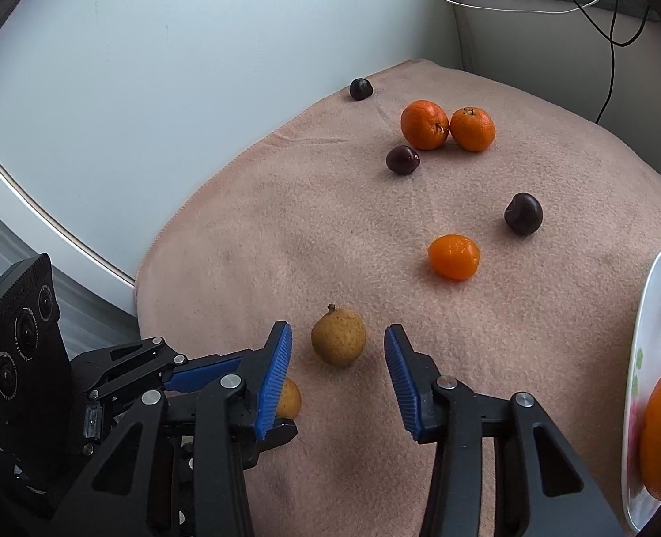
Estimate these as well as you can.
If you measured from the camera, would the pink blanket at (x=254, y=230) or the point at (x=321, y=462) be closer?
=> point at (x=321, y=462)
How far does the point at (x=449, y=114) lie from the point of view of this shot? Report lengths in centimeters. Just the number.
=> 20.8
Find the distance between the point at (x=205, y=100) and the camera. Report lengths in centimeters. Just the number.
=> 20.7
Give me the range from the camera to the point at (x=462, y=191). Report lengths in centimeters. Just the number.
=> 16.4
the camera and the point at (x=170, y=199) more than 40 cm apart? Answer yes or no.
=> no
